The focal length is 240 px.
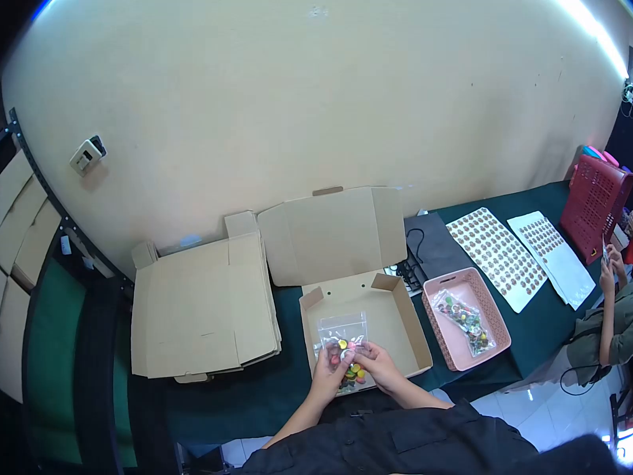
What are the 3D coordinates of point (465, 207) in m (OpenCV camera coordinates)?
(0.703, -0.147, 0.988)

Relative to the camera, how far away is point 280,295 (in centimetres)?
82.3

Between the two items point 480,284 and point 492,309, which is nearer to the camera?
point 492,309

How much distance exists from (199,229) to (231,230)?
0.448ft

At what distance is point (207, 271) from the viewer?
2.194 ft

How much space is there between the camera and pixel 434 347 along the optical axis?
2.086ft

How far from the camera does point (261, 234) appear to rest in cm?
78.9

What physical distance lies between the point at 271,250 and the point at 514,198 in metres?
1.27

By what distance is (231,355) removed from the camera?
49.4cm

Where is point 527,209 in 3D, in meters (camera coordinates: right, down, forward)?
(1.151, -0.161, 0.949)

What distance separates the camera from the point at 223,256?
69.9 cm

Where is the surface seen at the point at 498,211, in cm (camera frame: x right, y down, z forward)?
(89.8, -13.6, 95.6)

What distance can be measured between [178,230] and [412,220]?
90.6cm

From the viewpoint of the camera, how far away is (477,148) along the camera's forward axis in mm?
774

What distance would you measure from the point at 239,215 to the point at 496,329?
3.079ft

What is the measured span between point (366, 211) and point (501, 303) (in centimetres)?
60.8

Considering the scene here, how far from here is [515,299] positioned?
25.68 inches

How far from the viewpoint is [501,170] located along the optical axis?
0.85m

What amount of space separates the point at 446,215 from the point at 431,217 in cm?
8.1
